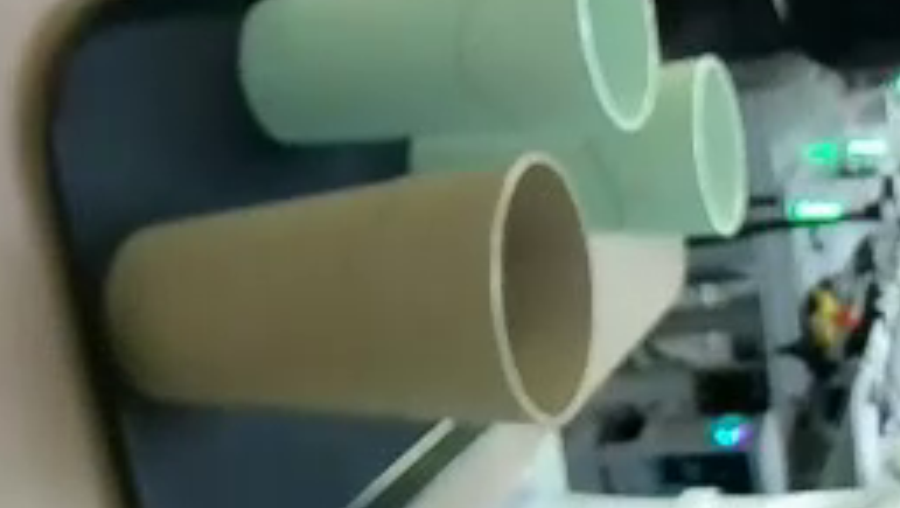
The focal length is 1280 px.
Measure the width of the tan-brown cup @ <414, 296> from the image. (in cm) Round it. I'd put it at 7 centimetres.
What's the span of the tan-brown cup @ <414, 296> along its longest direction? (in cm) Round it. Looks like 17 centimetres.
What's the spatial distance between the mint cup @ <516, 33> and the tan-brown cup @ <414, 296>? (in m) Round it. ~0.13 metres
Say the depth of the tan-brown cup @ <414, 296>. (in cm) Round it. The camera is 38 centimetres from the tan-brown cup @ <414, 296>.
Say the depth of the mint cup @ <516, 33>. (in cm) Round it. 47 centimetres, roughly.
